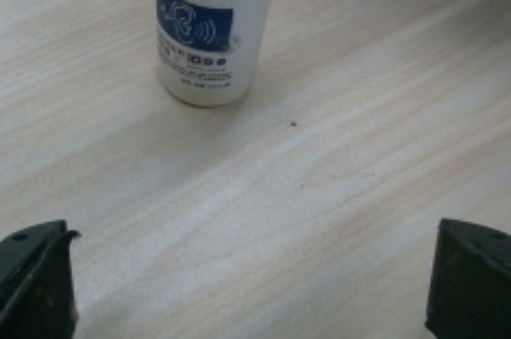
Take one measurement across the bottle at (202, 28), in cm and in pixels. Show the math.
Real span ≈ 2.9 cm
Endpoints: (157, 28), (264, 28)
Span in the image = 264 − 157 = 107 px
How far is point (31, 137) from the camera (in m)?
0.136
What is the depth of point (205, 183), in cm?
13.5
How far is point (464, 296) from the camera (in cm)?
8.2
